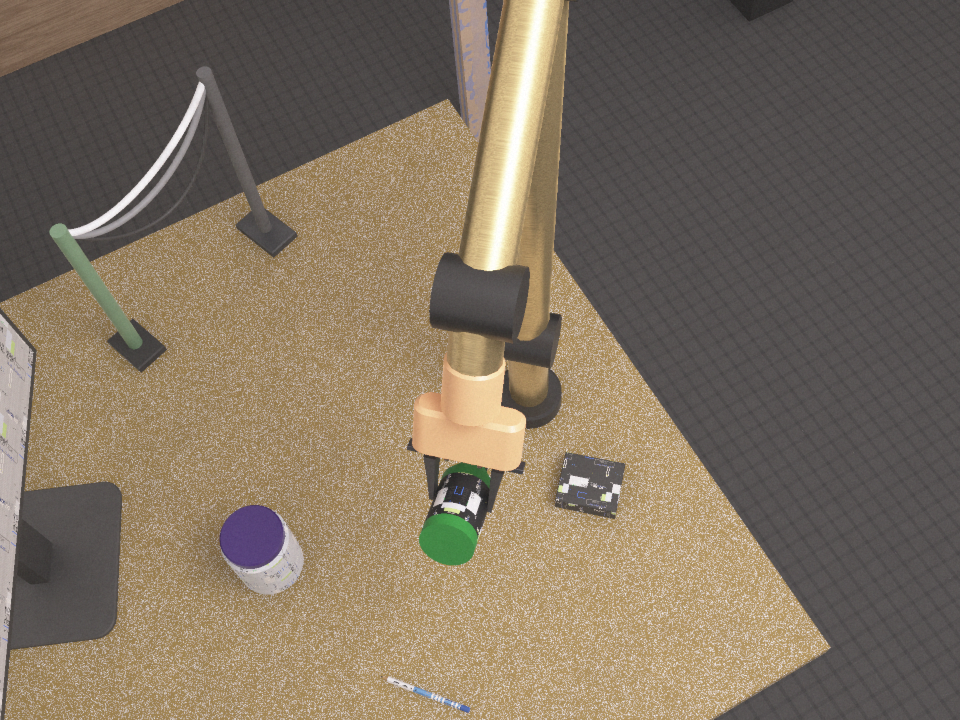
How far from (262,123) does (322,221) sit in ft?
4.397

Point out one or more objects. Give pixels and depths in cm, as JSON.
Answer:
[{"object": "jar", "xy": [261, 549], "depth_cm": 137.9}, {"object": "bottle", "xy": [456, 515], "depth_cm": 110.2}]

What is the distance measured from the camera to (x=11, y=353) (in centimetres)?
143.4

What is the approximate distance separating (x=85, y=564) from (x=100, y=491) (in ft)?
0.343

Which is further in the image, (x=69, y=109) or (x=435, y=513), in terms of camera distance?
(x=69, y=109)

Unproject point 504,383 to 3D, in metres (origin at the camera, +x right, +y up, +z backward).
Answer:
(0.034, -0.033, -1.562)

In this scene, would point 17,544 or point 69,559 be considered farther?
point 69,559

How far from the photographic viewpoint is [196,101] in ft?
4.724

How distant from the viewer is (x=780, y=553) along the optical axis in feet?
7.735

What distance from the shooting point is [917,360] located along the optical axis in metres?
2.550

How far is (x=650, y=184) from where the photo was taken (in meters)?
2.819

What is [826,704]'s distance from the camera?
221.0 cm

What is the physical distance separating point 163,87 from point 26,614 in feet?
6.374

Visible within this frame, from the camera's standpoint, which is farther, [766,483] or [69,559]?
[766,483]

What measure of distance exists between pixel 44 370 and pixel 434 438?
2.711 feet

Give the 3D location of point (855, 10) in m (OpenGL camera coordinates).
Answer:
(1.029, 0.958, -3.052)

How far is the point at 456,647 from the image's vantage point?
142.9cm

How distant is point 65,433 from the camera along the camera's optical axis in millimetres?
1603
